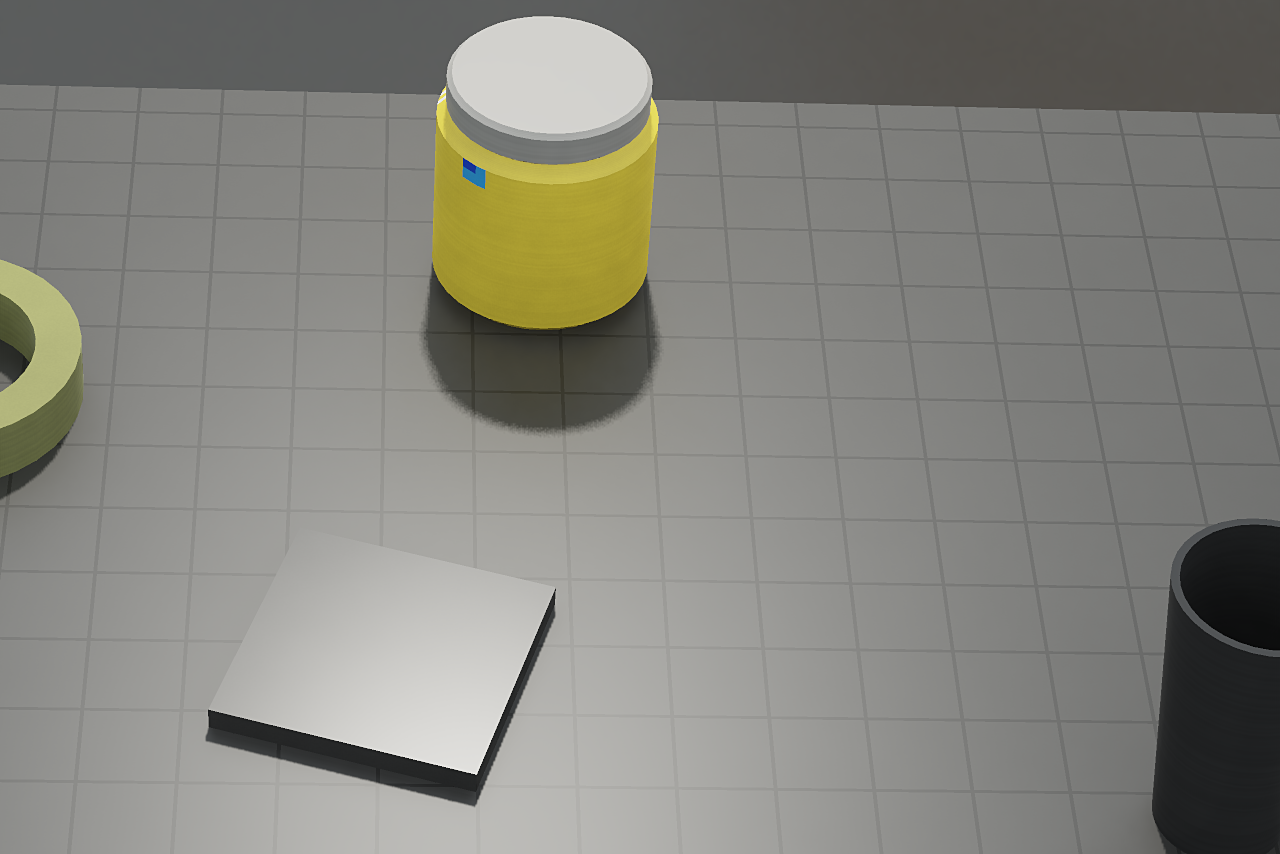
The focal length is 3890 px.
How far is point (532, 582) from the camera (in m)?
1.415
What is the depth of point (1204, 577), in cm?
131.6
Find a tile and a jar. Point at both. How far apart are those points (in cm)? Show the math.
Tile: at (384, 659), depth ≈ 138.1 cm
Jar: at (544, 173), depth ≈ 147.8 cm
Difference across the image ≈ 18.7 cm
Depth difference = 147.8 - 138.1 = 9.7 cm
Distance = √(difference across the image² + depth difference²) = √(18.7² + 9.7²) = 21.1 cm
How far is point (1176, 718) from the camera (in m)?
1.309
